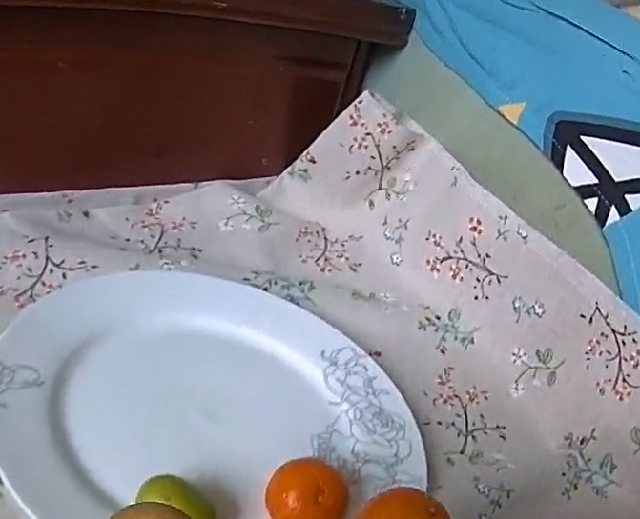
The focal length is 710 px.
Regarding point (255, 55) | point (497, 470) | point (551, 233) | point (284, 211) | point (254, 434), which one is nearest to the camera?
point (254, 434)

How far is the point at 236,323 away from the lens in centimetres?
37.5

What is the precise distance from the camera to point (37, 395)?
28.1 cm

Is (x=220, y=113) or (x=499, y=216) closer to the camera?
(x=499, y=216)

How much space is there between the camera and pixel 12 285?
1.152 feet

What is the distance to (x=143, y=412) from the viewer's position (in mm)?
303

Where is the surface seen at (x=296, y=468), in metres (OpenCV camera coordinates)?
(-0.008, 0.081, 0.271)

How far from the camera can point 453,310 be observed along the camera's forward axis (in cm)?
46.0

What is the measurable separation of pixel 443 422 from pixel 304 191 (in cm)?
20.6

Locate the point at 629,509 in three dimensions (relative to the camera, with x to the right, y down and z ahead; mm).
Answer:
(185, 132, 368)

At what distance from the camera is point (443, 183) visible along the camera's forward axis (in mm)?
463

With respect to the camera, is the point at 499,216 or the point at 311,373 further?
the point at 499,216

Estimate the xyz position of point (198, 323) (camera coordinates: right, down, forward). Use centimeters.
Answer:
(-6.3, 3.3, 36.9)

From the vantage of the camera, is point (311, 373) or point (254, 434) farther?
point (311, 373)

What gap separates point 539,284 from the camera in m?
0.415

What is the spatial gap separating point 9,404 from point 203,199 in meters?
0.236

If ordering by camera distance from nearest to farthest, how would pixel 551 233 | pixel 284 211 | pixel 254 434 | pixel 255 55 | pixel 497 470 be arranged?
pixel 254 434
pixel 497 470
pixel 551 233
pixel 255 55
pixel 284 211

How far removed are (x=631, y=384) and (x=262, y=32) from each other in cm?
30.3

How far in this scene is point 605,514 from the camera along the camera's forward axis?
361 mm

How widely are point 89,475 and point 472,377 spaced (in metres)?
0.247

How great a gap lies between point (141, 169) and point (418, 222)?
18.5 centimetres

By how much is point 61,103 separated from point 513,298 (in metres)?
0.293

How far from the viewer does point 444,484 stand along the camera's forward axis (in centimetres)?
33.6
